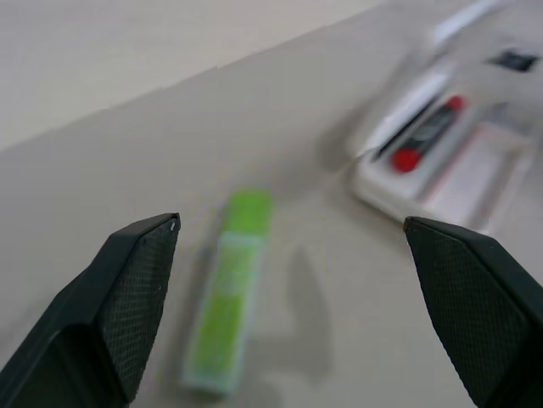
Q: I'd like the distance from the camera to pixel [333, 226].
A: About 198 mm.
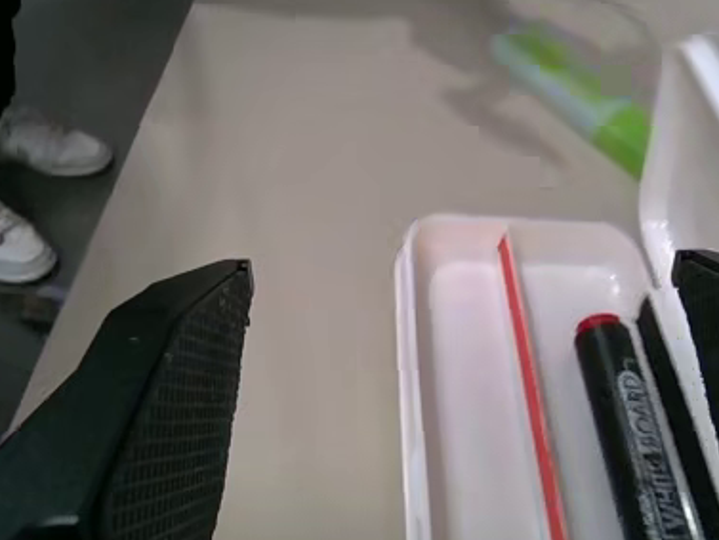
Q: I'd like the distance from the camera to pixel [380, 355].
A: About 252 mm.
